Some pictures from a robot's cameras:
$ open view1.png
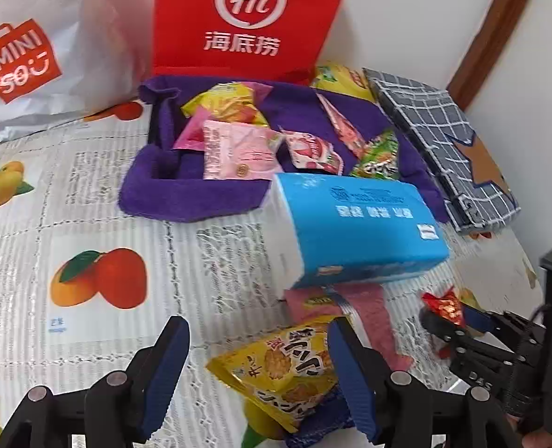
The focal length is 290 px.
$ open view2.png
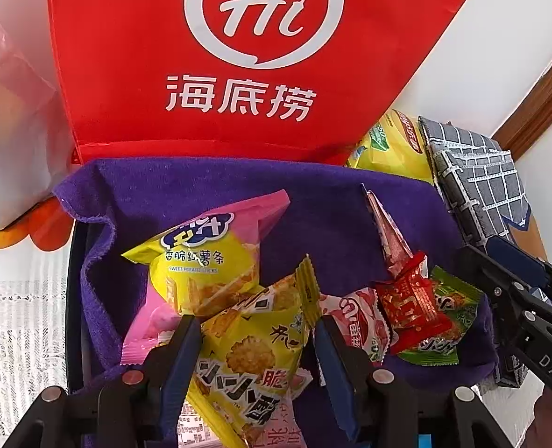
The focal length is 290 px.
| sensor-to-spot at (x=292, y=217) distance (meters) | 0.236 |
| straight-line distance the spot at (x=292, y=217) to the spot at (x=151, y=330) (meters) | 0.144 |
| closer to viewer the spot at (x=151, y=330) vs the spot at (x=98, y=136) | spot at (x=151, y=330) |
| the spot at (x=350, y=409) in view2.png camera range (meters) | 0.066 |
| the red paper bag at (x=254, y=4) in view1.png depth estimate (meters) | 0.275 |
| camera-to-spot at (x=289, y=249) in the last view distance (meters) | 0.220 |
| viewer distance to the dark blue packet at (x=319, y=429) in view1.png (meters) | 0.144 |
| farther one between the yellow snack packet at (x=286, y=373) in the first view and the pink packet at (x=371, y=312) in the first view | pink packet |
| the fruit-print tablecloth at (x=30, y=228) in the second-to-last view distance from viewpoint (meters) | 0.189 |
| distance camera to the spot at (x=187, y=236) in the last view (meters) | 0.132 |
